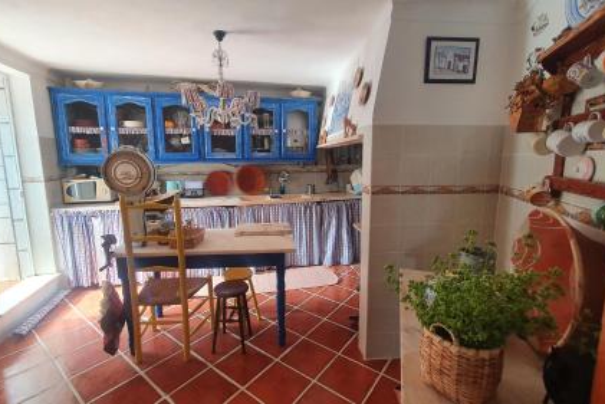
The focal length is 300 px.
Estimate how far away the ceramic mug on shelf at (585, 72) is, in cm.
110.2
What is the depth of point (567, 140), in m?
1.182
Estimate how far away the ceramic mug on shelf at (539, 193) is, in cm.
137.5
